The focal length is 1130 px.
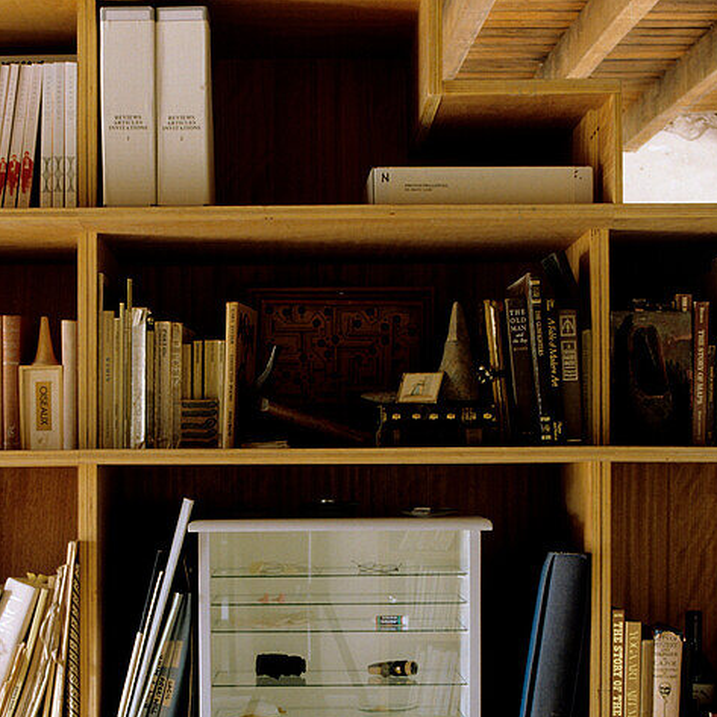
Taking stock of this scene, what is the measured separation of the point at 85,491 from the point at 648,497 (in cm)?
97

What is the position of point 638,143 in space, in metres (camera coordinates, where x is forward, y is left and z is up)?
(4.22, -0.99, 0.76)

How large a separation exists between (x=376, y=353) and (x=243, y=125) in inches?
18.6

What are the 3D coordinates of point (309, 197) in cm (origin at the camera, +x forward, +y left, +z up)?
(203, 9, 28)

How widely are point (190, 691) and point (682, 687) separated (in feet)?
2.51

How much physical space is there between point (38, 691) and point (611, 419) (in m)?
0.98

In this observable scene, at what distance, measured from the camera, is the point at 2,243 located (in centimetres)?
176

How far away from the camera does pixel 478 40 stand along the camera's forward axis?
3.57 m

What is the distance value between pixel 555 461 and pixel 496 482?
30 cm

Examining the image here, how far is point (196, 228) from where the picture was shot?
1692mm

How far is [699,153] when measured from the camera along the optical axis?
190 inches

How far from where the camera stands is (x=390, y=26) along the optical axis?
1899 millimetres

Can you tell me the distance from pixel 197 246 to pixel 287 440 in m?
0.35

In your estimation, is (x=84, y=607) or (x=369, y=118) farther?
(x=369, y=118)

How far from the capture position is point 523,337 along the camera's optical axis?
1.77 meters

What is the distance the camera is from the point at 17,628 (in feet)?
5.42

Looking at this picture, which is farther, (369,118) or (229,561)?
(369,118)

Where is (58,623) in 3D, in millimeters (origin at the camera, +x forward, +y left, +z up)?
(1645, 455, -402)

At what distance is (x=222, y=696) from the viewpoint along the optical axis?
167 centimetres

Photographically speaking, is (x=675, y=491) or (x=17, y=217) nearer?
(x=17, y=217)

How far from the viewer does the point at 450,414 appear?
1.72 metres
